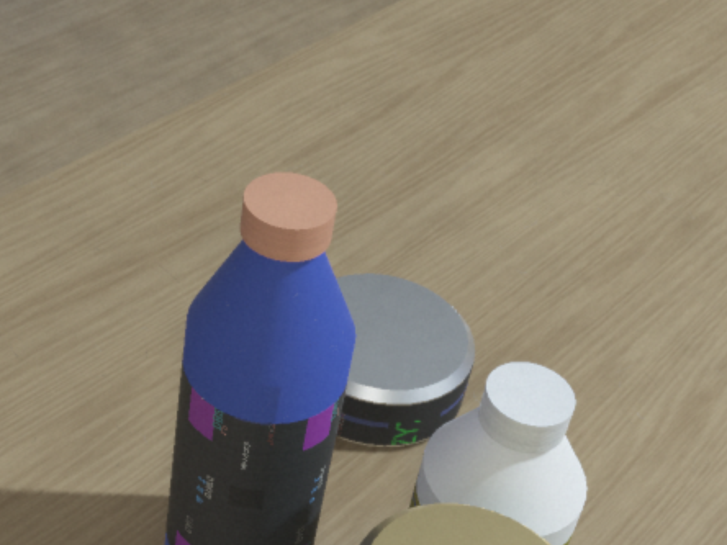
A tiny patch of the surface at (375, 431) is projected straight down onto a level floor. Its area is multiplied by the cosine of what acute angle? ~90°
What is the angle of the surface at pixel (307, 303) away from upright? ~25°
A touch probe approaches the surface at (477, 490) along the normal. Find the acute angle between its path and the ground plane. ~32°
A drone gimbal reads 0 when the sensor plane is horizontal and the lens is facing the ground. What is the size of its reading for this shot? ~51°
